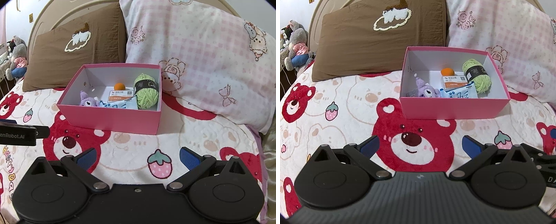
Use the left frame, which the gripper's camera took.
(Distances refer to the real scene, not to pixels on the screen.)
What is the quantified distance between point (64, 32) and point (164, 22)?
470mm

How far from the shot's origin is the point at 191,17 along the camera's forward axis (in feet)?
0.915

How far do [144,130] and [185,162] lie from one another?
0.764ft

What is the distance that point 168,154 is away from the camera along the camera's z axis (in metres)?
0.324

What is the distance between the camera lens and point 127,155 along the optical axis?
0.329 metres

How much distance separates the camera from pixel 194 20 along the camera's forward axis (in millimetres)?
280

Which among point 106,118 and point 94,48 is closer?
point 106,118

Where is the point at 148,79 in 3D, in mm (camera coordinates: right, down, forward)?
(35, -130, 405)

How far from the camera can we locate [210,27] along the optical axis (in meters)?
0.274

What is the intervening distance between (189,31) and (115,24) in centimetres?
26.9

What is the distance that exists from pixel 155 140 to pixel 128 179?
131 millimetres

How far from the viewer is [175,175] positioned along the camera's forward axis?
0.938ft

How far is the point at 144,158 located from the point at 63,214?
0.300 metres

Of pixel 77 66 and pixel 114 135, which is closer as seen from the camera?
pixel 114 135

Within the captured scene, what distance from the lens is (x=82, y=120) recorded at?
35.1cm

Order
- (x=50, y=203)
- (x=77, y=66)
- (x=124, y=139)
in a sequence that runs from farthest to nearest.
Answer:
(x=77, y=66)
(x=124, y=139)
(x=50, y=203)

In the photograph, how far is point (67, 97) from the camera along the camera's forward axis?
1.164 feet

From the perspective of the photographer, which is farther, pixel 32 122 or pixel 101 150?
pixel 32 122

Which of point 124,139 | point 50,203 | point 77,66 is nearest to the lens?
point 50,203

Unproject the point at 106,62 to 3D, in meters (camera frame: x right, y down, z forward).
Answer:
(-0.114, -0.211, 0.440)

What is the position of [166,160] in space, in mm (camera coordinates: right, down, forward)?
(73, 107, 313)

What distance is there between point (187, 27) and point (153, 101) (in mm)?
269

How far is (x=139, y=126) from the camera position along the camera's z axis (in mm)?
335
